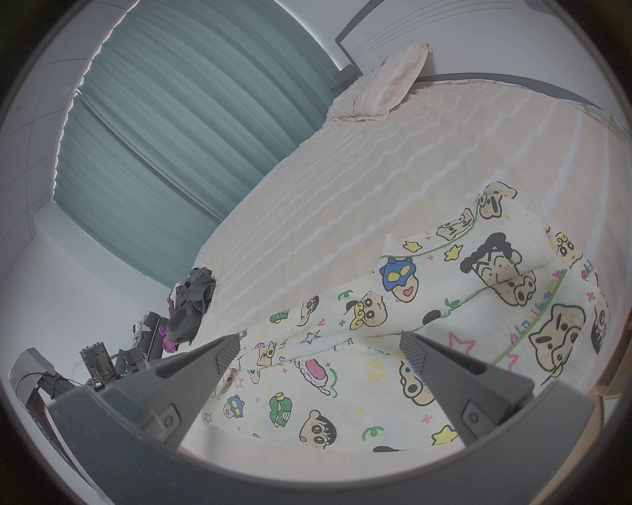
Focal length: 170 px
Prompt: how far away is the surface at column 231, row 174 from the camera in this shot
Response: Approximately 1.367 meters

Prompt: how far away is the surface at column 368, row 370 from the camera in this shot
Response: Approximately 0.136 meters

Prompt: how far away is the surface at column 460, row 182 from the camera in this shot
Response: Approximately 0.183 meters

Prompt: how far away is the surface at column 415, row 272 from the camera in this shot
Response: Approximately 0.151 meters

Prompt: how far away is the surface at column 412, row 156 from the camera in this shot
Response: Approximately 0.274 meters

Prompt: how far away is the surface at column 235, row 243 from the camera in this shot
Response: Approximately 0.698 meters

